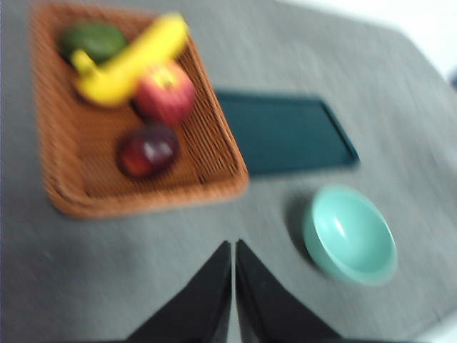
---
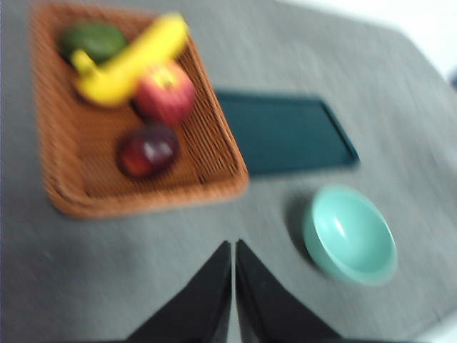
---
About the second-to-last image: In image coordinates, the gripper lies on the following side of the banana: right.
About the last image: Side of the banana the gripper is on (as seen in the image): right
